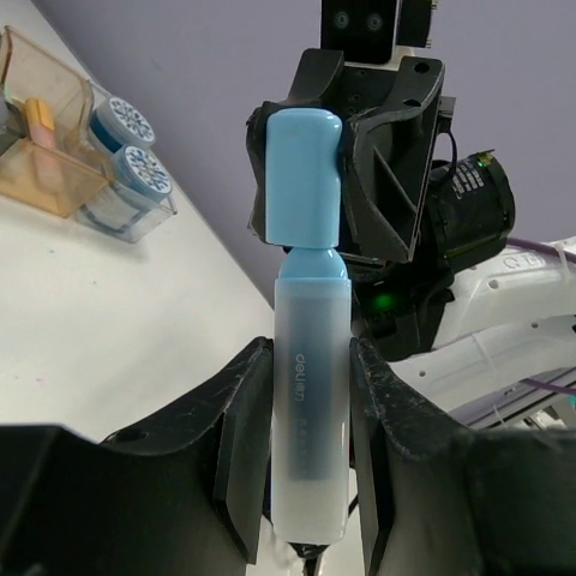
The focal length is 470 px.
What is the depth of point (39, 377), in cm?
32.6
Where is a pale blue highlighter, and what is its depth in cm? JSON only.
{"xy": [311, 335], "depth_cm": 13.7}
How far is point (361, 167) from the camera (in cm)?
14.8
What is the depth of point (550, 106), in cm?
63.1
